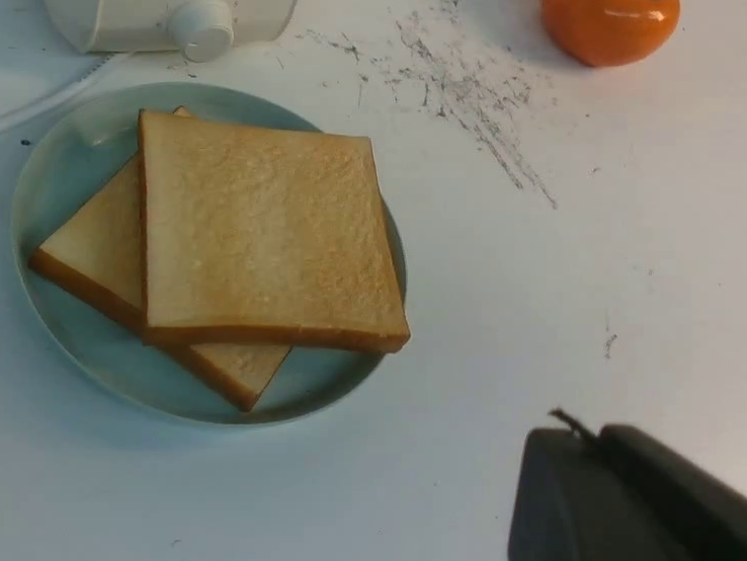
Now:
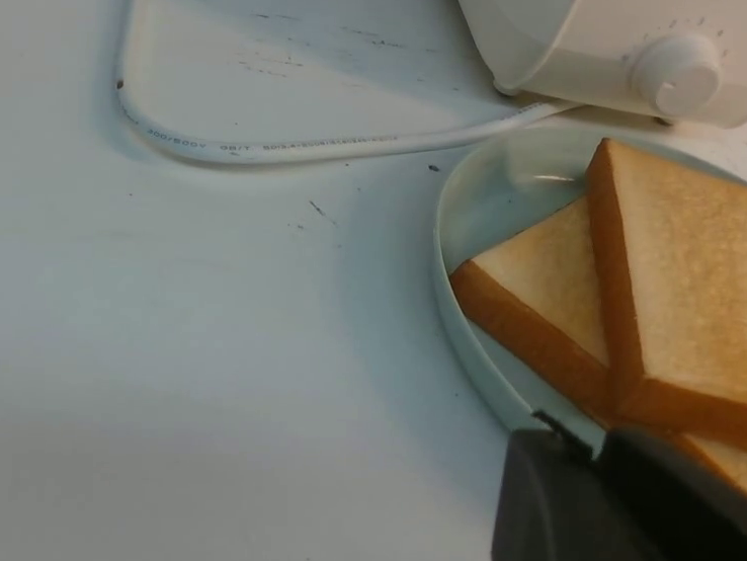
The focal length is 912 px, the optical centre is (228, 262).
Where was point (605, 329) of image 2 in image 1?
[138, 280]
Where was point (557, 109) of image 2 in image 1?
[129, 54]
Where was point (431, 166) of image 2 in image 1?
[23, 141]
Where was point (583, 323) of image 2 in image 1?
[127, 276]
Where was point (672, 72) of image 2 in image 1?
[192, 34]
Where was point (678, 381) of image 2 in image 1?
[173, 322]
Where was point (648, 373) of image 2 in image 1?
[150, 323]
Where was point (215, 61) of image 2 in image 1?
out of view
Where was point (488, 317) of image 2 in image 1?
[61, 283]
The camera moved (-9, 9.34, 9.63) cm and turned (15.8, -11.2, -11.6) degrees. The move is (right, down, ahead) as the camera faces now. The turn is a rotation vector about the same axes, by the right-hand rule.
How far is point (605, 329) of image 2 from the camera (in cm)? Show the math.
In image 1: (138, 280)
Lens distortion: small
Corrected for the turn = (138, 280) rotated by (-15.8, 11.2, 11.6) degrees = (288, 537)
Disparity in x = 288 − 605 = -317 px
Pixels from centre = 288 − 228 = 60 px
Depth = (focal length × move right − pixels from centre × move ahead) / disparity = (912 × (-9) − 60 × 9.63) / (-317) = (-8208 − 577.8) / (-317) = -8785.8 / (-317) = 27.7 cm
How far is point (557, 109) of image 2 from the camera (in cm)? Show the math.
In image 1: (129, 54)
Lens distortion: small
Corrected for the turn = (129, 54) rotated by (-15.8, 11.2, 11.6) degrees = (326, 311)
Disparity in x = 326 − 557 = -231 px
Pixels from centre = 326 − 228 = 98 px
Depth = (focal length × move right − pixels from centre × move ahead) / disparity = (912 × (-9) − 98 × 9.63) / (-231) = (-8208 − 943.74) / (-231) = -9151.74 / (-231) = 39.6 cm
